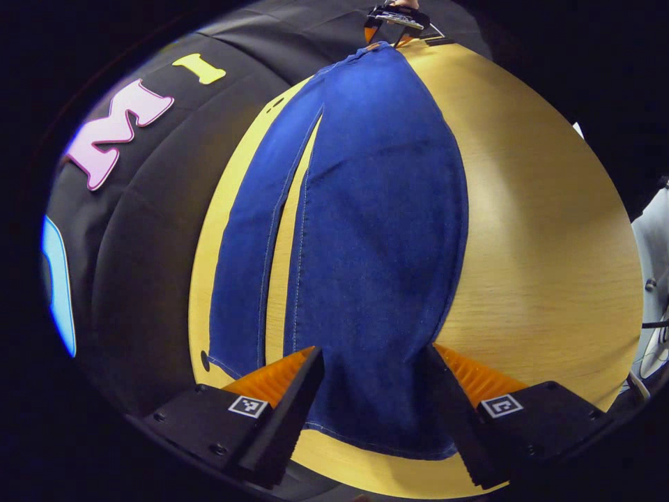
point x=516, y=289 distance to camera (millimeters):
105
depth difference (point x=393, y=133 farther than point x=372, y=323) (millimeters):
49
distance camera to the jeans at x=370, y=230 (millimeters):
187
point x=387, y=148 rearward offset from point x=479, y=254 (millimeters):
79
lens-to-pale wooden worktop at x=544, y=251 distance (millimeters):
98
real distance the jeans at x=370, y=230 to the pale wooden worktop at x=544, y=251 (millimeters):
140
